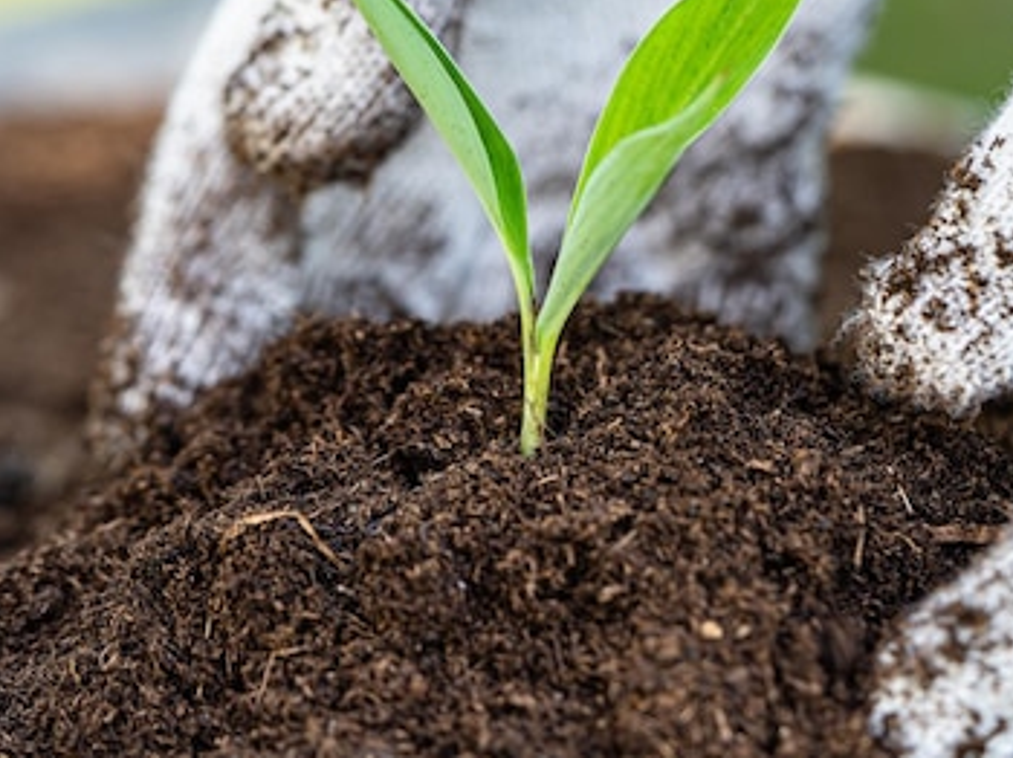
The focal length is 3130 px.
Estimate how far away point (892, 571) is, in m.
0.36
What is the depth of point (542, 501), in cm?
36.2
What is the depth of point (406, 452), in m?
0.39
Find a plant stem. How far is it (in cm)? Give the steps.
Position in the image: (533, 389)
Opposite edges: (531, 455), (536, 322)
Span in the image = sqrt((536 - 531)^2 + (455 - 322)^2) = 133 px
Actual span: about 1.6 cm
Distance from the camera = focal length * actual span / span in the image = 3130 * 1.6 / 133 = 37.7 cm
